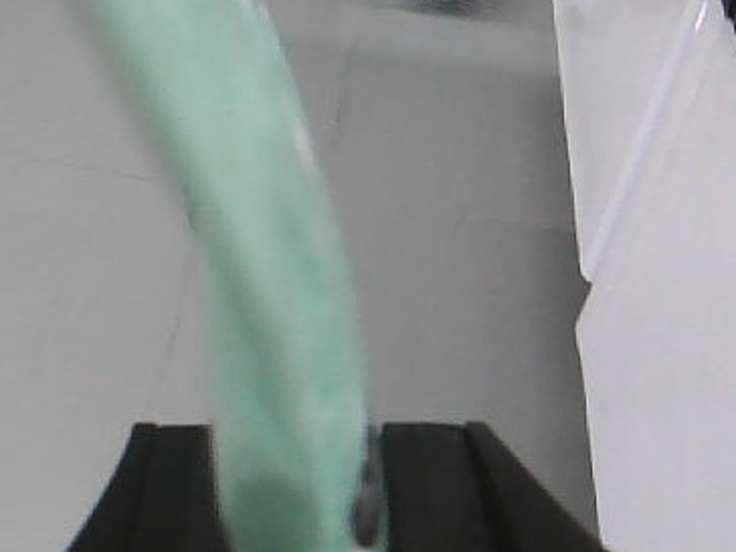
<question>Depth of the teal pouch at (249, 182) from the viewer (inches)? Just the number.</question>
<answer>3.6</answer>
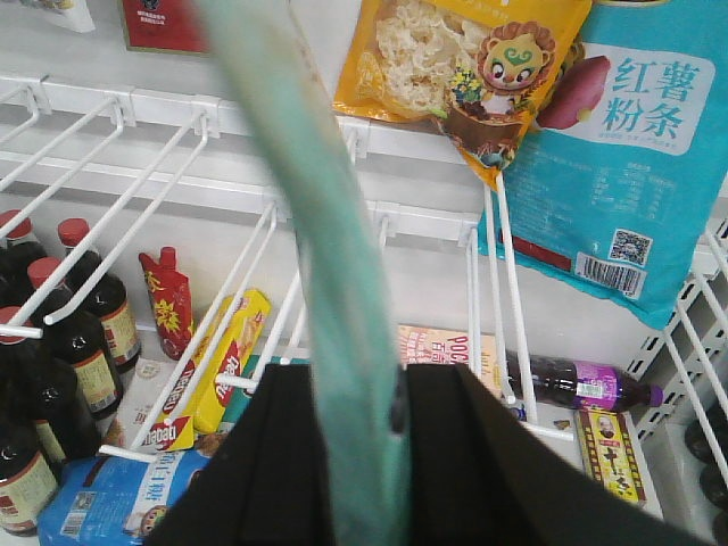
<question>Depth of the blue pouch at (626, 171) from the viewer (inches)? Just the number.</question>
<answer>17.0</answer>
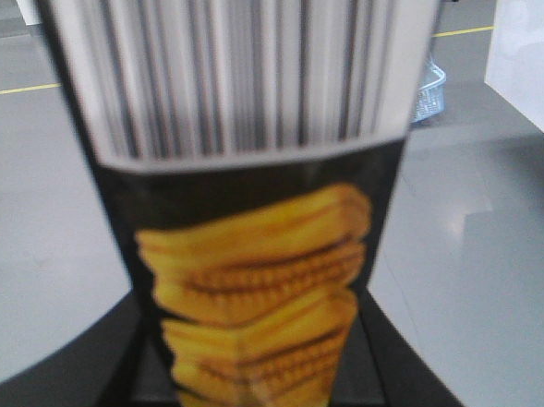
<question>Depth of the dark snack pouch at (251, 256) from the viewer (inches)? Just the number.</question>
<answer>2.5</answer>
